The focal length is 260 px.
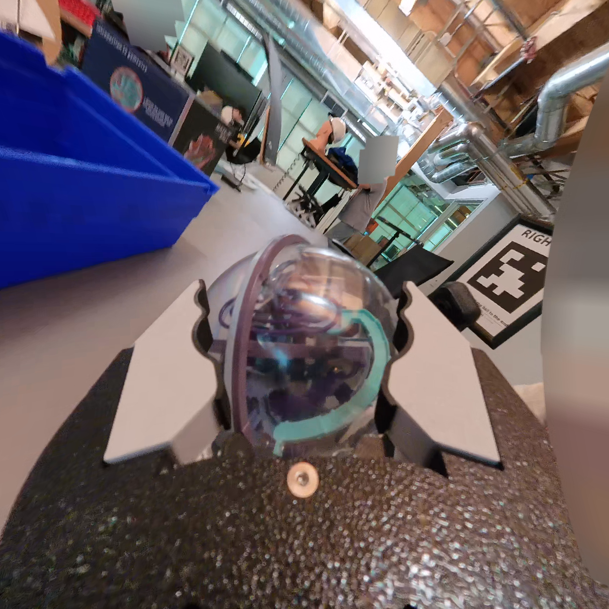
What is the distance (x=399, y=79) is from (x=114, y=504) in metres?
4.537

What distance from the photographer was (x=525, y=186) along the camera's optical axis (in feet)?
10.010

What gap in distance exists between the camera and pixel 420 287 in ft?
12.139

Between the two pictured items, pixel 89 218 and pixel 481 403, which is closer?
pixel 481 403

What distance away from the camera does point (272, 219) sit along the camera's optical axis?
101.9 centimetres

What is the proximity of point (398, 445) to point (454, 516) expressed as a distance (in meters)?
0.025

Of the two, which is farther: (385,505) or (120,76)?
(120,76)

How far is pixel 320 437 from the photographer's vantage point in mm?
136

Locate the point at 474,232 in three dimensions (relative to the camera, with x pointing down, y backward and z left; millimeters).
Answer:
(-1054, -3748, -2491)

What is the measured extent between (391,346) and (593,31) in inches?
161.10

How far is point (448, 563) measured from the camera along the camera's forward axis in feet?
0.133

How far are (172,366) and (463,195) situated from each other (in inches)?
220.38

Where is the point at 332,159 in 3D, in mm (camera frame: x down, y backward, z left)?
(-1541, -2720, -302)

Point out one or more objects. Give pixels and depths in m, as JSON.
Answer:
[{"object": "blue bin", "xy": [82, 165], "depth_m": 0.148}, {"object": "framed black-and-white marker board", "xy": [507, 280], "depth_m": 0.669}, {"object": "maze ball", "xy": [306, 346], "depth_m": 0.142}, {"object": "grey table", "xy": [82, 329], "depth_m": 0.185}]

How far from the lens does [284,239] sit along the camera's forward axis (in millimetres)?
171

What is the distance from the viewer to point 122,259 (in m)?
0.270

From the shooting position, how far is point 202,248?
1.345 ft

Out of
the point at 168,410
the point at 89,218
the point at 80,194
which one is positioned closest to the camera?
the point at 168,410
